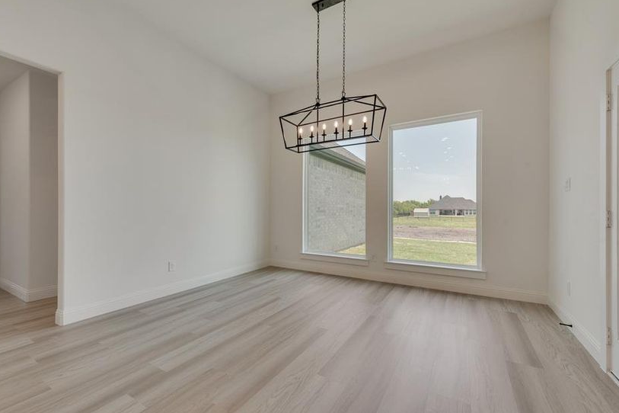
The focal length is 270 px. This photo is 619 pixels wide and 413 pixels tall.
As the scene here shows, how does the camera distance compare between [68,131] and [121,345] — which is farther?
[68,131]

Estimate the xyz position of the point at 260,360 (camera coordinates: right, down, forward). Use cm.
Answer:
(-37, 114, 200)

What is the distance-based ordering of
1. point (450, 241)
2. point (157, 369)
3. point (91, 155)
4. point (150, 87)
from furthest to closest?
point (450, 241)
point (150, 87)
point (91, 155)
point (157, 369)

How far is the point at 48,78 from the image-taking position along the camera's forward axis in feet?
11.3

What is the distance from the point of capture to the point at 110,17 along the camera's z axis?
9.55 feet

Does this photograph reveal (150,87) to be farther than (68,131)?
Yes

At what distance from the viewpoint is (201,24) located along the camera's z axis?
10.8 feet

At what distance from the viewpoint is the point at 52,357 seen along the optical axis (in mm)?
1968

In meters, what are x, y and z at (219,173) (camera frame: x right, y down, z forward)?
(-1.43, -0.52, 4.25)

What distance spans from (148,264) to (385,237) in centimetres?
329

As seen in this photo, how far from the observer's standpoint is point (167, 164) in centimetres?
347

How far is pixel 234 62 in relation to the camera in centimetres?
417

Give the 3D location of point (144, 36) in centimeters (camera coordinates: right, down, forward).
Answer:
(-202, -206, 324)

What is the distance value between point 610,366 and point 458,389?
1.15m

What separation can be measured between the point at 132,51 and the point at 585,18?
4437 mm

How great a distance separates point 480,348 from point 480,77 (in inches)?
128

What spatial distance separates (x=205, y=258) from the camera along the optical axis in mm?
3984

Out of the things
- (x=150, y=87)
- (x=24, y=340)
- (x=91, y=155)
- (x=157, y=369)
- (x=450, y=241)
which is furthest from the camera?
(x=450, y=241)

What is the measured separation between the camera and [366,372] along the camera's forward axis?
188cm

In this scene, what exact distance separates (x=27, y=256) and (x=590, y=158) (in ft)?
19.6

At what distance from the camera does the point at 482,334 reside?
251 centimetres

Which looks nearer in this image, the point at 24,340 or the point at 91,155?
the point at 24,340

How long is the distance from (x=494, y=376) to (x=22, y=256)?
17.0 ft
